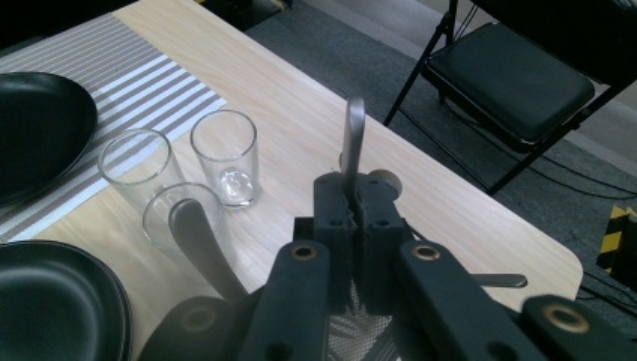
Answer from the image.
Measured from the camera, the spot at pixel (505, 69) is 941 mm away.
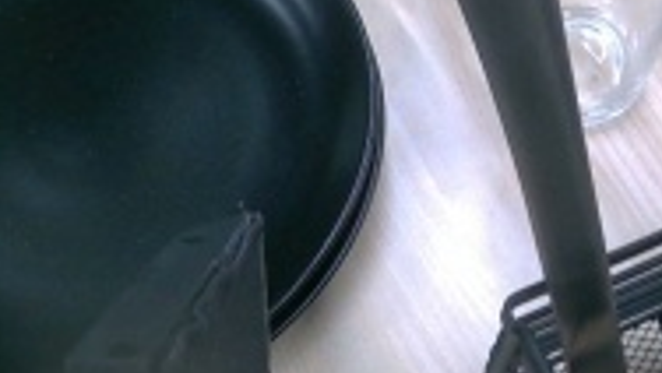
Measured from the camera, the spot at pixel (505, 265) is 276 mm away.
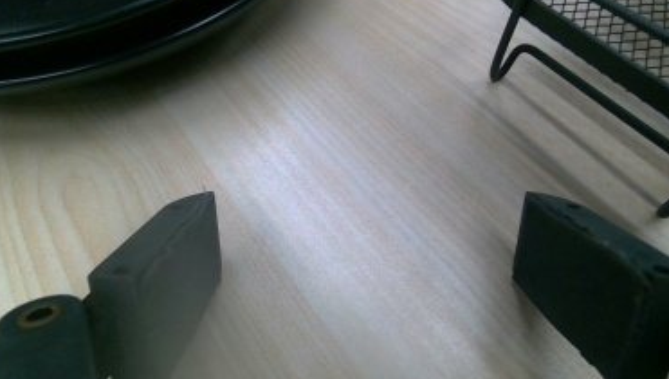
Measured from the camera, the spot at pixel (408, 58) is 141 mm away.
